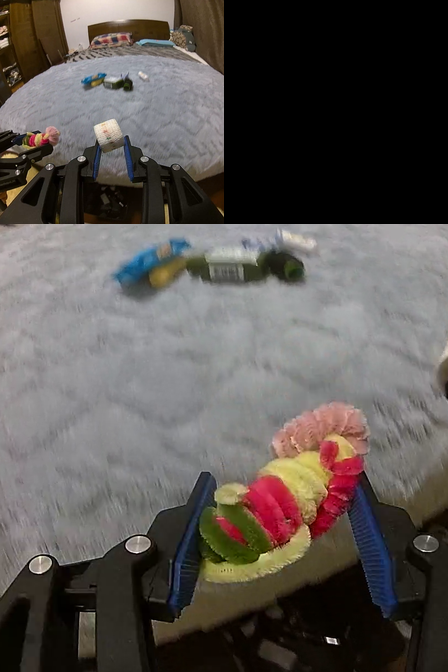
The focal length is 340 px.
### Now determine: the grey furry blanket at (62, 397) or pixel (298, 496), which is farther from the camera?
The grey furry blanket at (62, 397).

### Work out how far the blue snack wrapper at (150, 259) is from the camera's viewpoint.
29.0 centimeters.

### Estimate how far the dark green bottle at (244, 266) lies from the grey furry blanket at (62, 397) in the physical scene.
20.6 centimeters.

